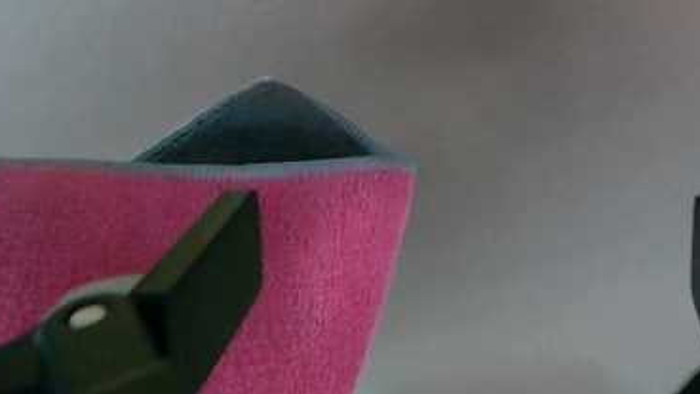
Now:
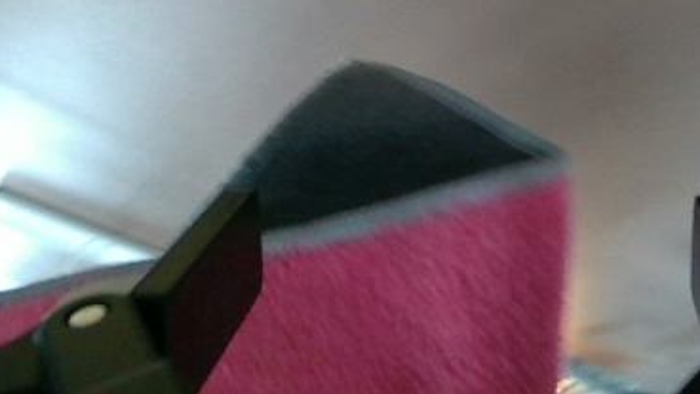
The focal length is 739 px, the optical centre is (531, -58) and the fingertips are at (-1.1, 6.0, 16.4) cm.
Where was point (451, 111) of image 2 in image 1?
[337, 125]
